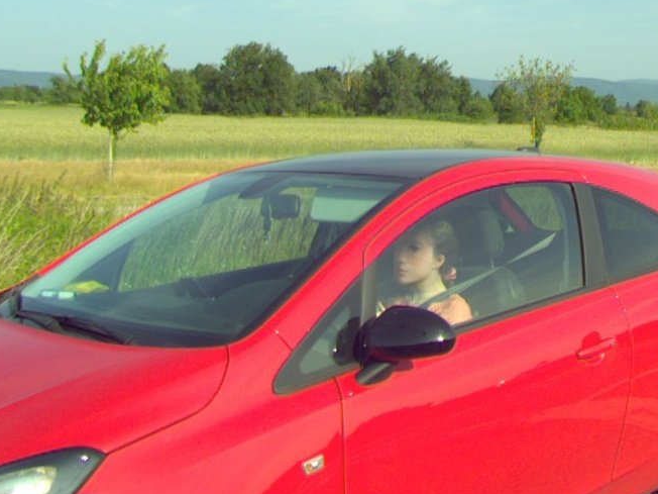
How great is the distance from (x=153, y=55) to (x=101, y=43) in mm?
1551

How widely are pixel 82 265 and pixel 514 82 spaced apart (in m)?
35.7

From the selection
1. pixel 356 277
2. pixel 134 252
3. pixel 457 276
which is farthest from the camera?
pixel 457 276

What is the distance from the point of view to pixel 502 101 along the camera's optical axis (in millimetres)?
38247

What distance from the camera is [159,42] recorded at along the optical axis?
30.2 metres

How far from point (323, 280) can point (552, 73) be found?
34369mm

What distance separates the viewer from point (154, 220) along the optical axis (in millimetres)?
3821

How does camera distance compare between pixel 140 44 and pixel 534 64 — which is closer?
pixel 140 44

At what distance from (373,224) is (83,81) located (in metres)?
27.4

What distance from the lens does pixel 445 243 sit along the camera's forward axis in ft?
11.4

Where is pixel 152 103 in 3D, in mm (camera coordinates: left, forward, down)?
(5325, 30235, -4198)

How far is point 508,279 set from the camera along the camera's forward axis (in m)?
4.64

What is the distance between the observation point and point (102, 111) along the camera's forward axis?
29284mm

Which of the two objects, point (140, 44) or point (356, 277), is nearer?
point (356, 277)

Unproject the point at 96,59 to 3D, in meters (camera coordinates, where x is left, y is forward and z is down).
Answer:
(6.66, 28.64, -5.21)

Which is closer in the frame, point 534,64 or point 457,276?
point 457,276

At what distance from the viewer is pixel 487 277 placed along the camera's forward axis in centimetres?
471

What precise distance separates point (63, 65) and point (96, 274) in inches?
1077

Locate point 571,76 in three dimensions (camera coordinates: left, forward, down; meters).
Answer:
(-8.99, 36.46, -6.09)

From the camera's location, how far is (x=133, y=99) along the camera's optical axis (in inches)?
1185

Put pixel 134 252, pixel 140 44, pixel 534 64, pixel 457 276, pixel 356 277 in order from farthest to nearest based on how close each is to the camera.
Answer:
pixel 534 64, pixel 140 44, pixel 457 276, pixel 356 277, pixel 134 252

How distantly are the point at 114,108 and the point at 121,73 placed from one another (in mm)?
1242

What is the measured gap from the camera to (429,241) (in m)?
3.49
